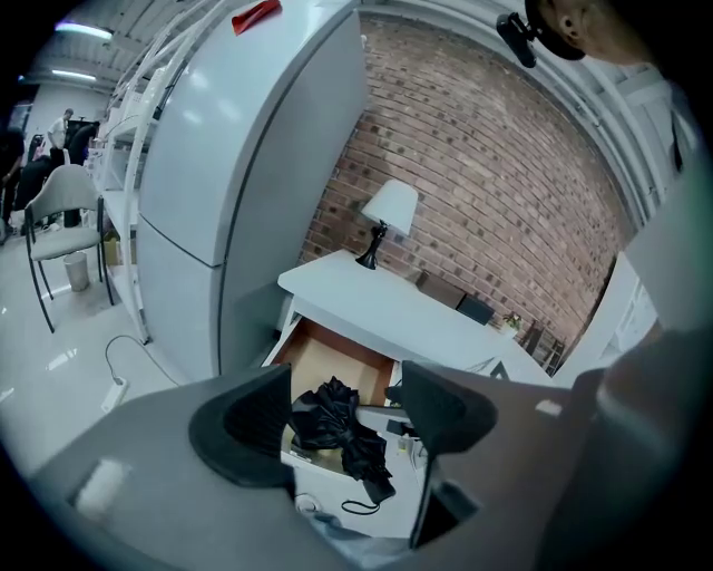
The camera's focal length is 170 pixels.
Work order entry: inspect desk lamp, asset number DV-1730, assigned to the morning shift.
Assess if the umbrella seen at 334,422 is at a larger distance from the camera than the surface at 360,393. Reply YES or NO.
NO
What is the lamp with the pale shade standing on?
The lamp is standing on the white desk.
What is the depth value of the drawer seen at 334,360 in metres?
Around 0.477 meters.
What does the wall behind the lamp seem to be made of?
The wall seems to be made of brick.
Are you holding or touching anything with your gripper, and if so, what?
There is a black folded umbrella between my gripper's jaws, though I can't tell for certain whether they are touching it.
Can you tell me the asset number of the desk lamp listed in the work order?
DV-1730
What's the length of the vector from the surface at 344,272 to the umbrella seen at 334,422 in metres?
That's roughly 0.397 meters.
